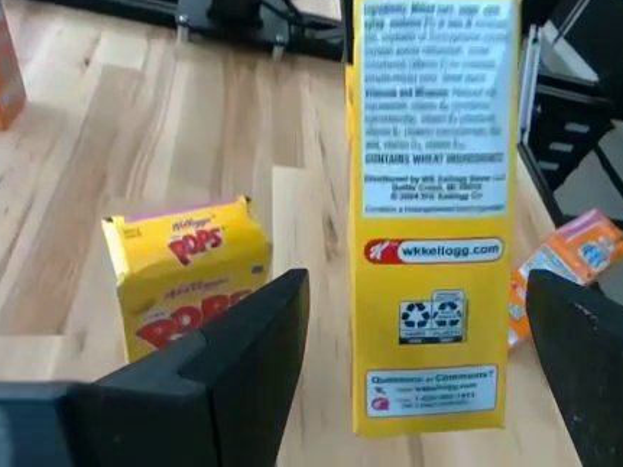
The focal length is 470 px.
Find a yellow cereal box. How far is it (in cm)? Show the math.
Pixel: (191, 255)
Endpoints: (117, 290), (269, 260)
Size in pixels = √((269 − 117)² + (290 − 260)²) = 155 px
True size ≈ 7.1 cm
Depth = focal length × true size ÷ size in pixels = 470 × 7.1 ÷ 155 = 21.5 cm
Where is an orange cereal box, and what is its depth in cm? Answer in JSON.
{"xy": [586, 247], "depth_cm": 32.3}
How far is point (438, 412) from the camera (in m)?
0.124
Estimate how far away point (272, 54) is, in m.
0.571
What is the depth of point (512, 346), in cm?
37.8
